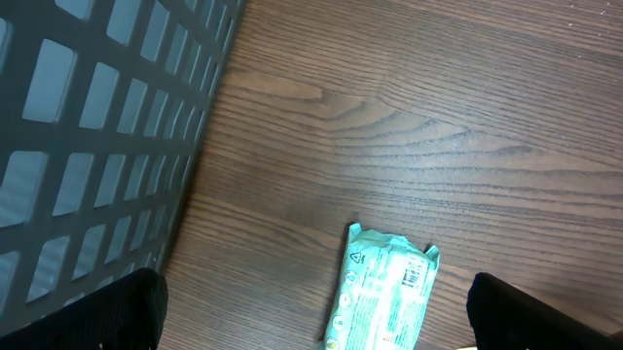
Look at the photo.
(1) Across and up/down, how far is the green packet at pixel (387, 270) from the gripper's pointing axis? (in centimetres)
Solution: The sideways and vertical offset from the gripper's axis to the green packet at pixel (387, 270) is 6.2 centimeters to the right and 11.2 centimeters down.
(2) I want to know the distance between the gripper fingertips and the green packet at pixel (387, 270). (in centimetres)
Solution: The green packet at pixel (387, 270) sits 18.0 centimeters from the gripper's fingertips.
